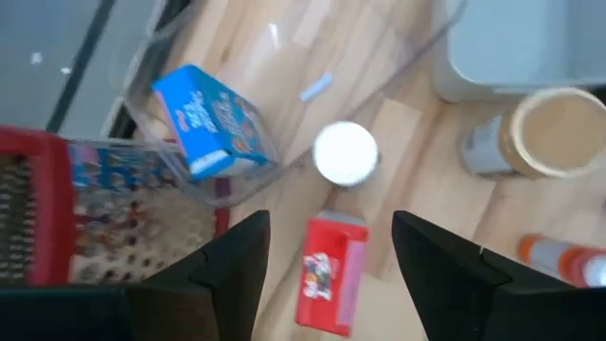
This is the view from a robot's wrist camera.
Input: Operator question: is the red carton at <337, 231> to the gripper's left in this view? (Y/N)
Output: N.
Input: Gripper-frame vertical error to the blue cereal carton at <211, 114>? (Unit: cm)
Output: 2.1 cm up.
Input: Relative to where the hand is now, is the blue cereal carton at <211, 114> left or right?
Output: Left.
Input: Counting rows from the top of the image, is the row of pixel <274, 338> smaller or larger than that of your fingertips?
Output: Larger.
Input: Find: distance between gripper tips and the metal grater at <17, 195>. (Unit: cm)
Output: 17.0 cm.
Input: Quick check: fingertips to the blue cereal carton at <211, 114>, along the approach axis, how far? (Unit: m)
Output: 0.121 m.
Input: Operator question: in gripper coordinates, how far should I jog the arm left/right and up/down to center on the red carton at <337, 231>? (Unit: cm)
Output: 1.1 cm right; 5.0 cm down.
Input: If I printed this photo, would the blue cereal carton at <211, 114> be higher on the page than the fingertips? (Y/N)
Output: Y.
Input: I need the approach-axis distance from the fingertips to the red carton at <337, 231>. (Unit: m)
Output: 0.081 m.
